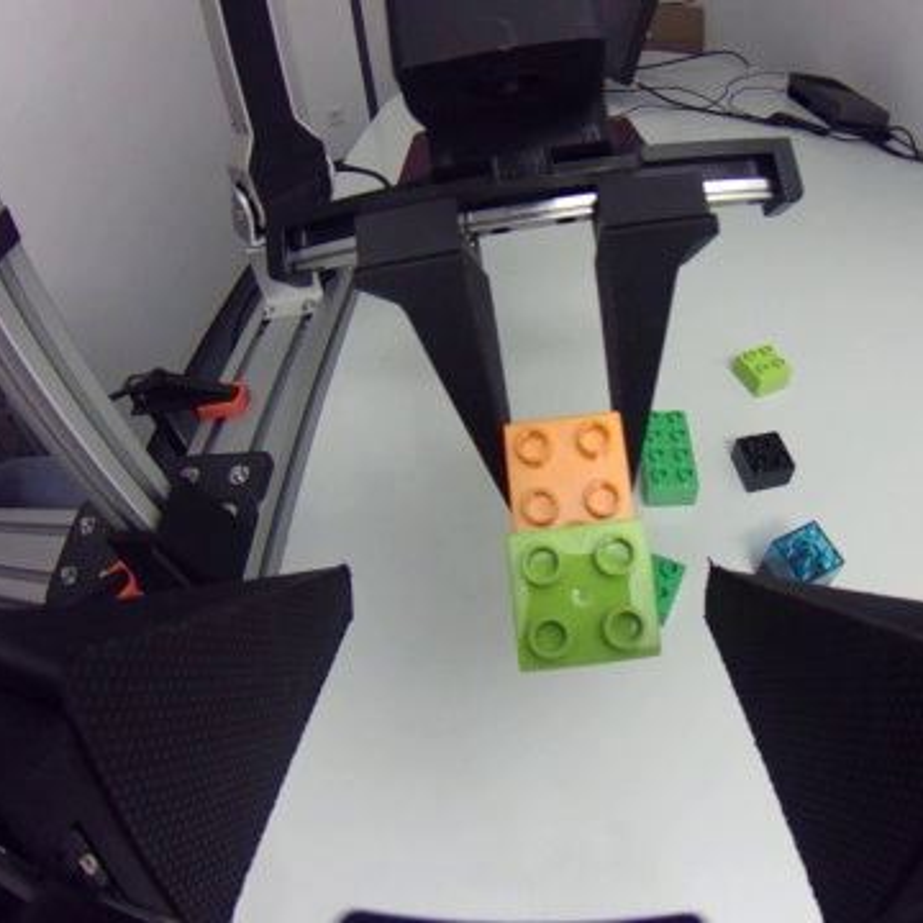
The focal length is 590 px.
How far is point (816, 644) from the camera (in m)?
0.070
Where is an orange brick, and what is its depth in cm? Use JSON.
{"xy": [567, 449], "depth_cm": 15.1}
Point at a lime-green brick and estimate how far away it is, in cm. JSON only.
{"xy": [760, 367], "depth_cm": 40.2}
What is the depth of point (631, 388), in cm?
15.5
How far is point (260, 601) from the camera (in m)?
0.075
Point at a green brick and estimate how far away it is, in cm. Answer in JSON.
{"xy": [578, 567], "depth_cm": 12.5}
